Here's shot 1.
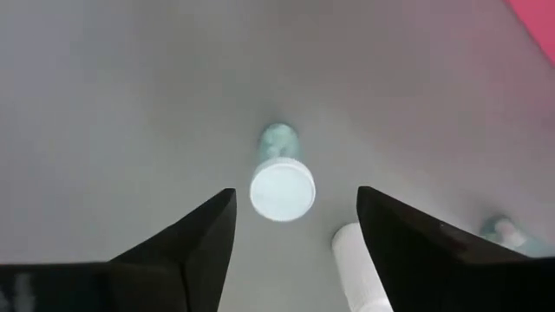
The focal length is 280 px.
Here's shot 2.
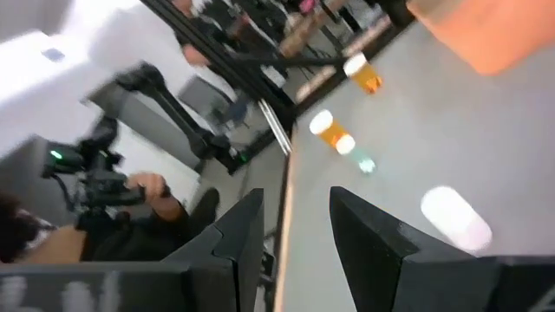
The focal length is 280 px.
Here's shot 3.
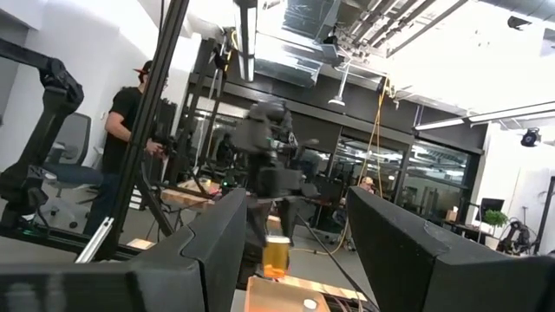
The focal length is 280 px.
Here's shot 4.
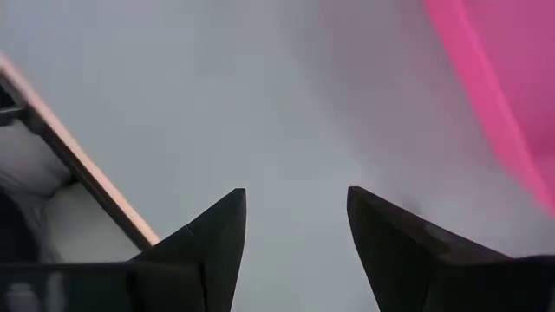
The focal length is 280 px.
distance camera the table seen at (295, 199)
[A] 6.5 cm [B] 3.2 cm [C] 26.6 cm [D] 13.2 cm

[C]

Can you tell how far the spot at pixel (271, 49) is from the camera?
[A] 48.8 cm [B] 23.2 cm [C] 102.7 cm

[B]

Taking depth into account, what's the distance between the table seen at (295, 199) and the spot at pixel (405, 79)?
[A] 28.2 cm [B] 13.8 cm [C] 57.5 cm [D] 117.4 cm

[B]

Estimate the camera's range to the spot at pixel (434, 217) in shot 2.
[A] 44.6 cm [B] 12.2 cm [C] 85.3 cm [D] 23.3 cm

[D]

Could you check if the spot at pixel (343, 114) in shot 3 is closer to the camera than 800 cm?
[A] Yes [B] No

[A]

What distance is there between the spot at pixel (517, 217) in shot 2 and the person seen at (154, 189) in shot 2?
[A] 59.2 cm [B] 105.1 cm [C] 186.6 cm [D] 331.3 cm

[A]

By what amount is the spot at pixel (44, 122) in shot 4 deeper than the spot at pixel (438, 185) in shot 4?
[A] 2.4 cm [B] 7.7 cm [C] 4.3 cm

[B]

